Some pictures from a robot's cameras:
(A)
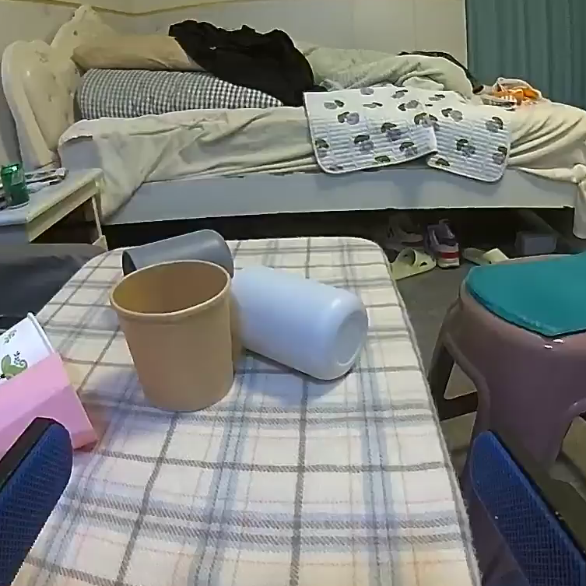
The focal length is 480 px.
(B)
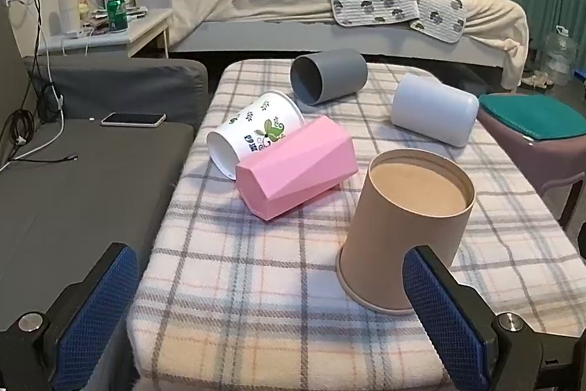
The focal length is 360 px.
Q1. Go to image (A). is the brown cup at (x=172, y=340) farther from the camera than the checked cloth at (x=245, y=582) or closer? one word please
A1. Farther

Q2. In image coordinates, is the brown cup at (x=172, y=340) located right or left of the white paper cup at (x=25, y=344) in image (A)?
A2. Right

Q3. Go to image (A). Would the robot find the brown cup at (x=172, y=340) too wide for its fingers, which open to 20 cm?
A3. No

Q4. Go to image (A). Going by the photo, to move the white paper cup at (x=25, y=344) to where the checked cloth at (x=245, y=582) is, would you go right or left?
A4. Right

